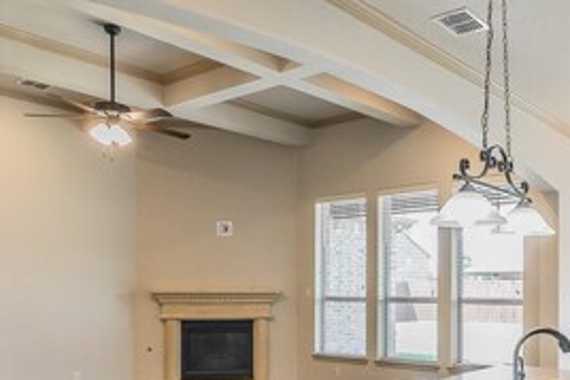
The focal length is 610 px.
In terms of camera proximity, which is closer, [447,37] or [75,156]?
[447,37]

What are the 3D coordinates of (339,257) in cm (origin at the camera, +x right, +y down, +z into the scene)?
(72, 89, 769)

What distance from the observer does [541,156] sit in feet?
16.5

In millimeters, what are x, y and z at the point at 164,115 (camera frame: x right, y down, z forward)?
(-944, -576, 5535)

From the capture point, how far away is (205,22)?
299 cm

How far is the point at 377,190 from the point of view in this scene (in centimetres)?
720

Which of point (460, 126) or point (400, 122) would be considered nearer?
point (460, 126)

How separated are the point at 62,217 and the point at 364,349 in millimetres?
3705

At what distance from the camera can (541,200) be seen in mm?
5401

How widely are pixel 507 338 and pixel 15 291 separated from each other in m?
5.18

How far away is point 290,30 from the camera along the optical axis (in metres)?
3.24

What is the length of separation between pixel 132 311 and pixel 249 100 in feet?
9.48

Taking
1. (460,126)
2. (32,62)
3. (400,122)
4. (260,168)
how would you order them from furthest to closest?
1. (260,168)
2. (400,122)
3. (32,62)
4. (460,126)

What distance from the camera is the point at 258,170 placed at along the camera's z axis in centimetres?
816

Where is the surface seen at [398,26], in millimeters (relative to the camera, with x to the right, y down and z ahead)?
(707, -958, 3744)

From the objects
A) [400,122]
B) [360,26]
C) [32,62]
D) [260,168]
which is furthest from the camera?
[260,168]

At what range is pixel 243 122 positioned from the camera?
7362 mm

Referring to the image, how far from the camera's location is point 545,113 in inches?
201

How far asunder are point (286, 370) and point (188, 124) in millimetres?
3345

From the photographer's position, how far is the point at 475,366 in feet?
20.1

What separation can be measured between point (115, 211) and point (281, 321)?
2380 mm

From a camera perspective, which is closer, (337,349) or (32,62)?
(32,62)

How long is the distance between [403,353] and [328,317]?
1.19 m
